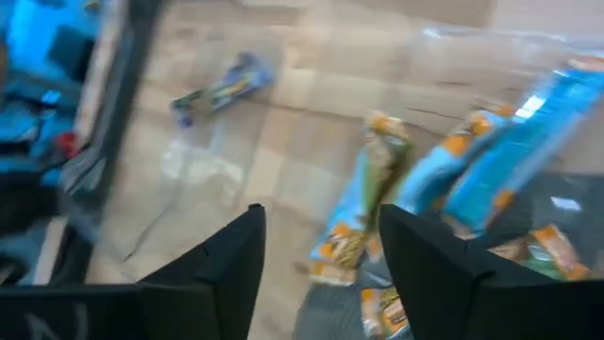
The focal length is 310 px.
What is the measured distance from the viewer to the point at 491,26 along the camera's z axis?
221 mm

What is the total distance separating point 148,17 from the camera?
1.546ft

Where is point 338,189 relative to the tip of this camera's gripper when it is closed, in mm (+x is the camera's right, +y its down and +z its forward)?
(23, 0, 163)

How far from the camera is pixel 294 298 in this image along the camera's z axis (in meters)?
0.28

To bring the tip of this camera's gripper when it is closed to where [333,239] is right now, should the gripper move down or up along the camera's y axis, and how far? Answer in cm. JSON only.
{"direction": "down", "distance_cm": 3.6}

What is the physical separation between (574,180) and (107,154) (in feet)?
1.84

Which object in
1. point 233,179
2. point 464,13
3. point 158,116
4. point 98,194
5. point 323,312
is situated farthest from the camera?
point 98,194

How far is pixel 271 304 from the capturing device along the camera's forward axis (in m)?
0.30

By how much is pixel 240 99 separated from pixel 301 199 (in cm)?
14.2

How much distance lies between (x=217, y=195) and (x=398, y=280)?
29.0 cm

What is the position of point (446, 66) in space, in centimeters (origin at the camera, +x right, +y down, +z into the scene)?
(11.3, -7.8, 23.5)

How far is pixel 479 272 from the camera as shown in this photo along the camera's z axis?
0.198ft

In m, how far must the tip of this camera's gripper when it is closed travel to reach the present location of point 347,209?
0.13

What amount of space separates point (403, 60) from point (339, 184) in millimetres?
117

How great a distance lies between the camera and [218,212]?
13.75 inches

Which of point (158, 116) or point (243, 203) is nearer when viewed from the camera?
point (243, 203)

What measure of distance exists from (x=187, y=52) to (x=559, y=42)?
39.7 centimetres

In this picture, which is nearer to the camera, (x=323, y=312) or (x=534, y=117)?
(x=534, y=117)

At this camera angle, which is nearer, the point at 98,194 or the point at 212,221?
the point at 212,221

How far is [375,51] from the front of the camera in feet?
0.88

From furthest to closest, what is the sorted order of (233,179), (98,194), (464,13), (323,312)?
1. (98,194)
2. (233,179)
3. (323,312)
4. (464,13)

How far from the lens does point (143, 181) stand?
1.439 ft

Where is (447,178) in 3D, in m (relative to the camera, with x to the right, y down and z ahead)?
(0.095, 0.006, 0.197)

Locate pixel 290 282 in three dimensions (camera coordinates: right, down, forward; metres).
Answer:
(-0.009, 0.107, 0.287)

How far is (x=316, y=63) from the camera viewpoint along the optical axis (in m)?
0.30

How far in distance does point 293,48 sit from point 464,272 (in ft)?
0.98

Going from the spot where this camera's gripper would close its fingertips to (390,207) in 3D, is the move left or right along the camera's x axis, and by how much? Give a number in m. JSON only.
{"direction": "right", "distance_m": 0.019}
